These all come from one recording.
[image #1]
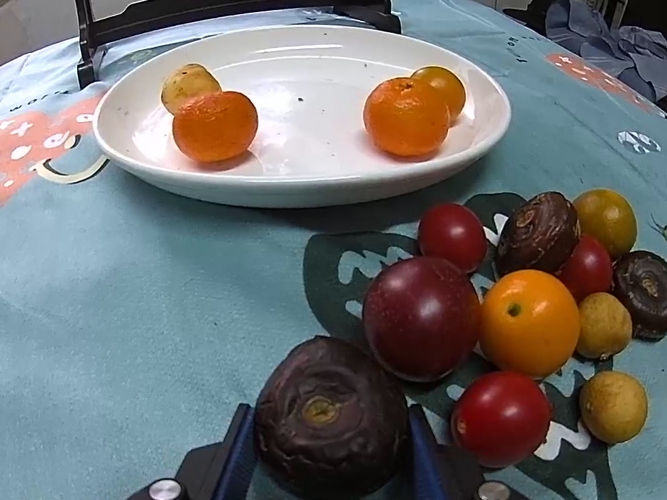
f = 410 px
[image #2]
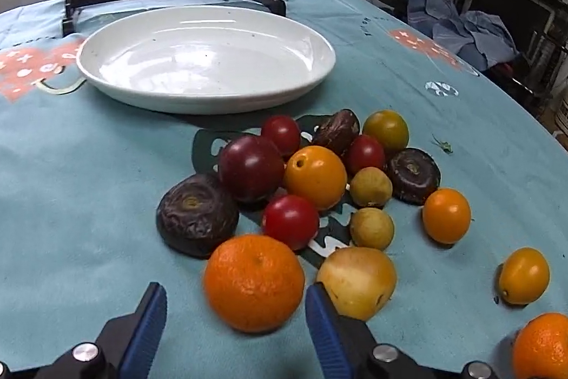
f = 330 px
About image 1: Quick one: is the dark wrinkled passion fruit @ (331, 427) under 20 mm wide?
No
